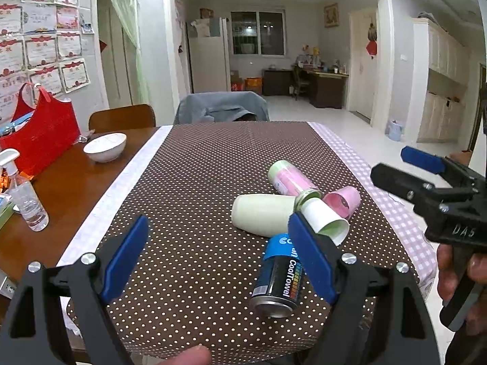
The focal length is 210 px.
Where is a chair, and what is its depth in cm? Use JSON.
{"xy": [221, 107], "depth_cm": 112.1}
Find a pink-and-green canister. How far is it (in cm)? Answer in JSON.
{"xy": [290, 179], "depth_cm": 40.1}
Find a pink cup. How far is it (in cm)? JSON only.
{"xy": [343, 202], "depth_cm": 33.5}
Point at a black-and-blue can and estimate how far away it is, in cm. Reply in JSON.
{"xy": [278, 276], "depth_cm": 21.8}
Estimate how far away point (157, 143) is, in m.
0.76
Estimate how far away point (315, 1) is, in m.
3.46
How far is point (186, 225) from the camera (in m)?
0.39
